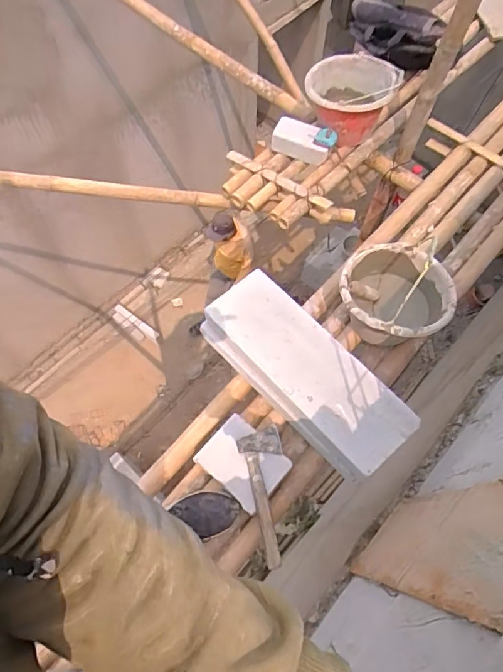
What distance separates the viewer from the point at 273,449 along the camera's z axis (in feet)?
4.048

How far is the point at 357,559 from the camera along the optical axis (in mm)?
1291

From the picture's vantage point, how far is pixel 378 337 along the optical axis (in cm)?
139.1

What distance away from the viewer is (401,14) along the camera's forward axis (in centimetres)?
188.5

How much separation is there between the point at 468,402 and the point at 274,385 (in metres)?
0.680

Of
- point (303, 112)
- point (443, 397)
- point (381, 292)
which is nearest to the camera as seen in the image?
point (381, 292)

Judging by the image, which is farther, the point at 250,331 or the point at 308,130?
the point at 308,130

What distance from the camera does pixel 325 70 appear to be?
173.5 centimetres

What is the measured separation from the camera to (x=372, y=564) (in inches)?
45.73

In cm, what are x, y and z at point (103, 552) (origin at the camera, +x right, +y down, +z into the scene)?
(-8.3, 12.1, 27.2)

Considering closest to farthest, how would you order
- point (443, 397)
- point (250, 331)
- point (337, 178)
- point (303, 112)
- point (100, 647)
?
1. point (100, 647)
2. point (250, 331)
3. point (337, 178)
4. point (303, 112)
5. point (443, 397)

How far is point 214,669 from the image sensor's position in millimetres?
281

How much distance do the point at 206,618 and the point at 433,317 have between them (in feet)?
3.895

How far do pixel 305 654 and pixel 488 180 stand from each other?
1810mm

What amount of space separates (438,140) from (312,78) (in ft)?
1.879

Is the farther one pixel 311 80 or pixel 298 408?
pixel 311 80

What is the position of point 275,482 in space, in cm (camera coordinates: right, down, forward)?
(5.9, 36.8, 121.9)

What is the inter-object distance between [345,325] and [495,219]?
690 mm

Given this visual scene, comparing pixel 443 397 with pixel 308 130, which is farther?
pixel 443 397

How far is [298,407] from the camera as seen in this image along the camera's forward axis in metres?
1.200

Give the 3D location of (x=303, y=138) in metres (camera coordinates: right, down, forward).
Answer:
(0.186, -0.701, 1.725)

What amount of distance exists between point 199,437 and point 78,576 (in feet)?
3.591

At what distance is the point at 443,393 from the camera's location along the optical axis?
252.6 cm
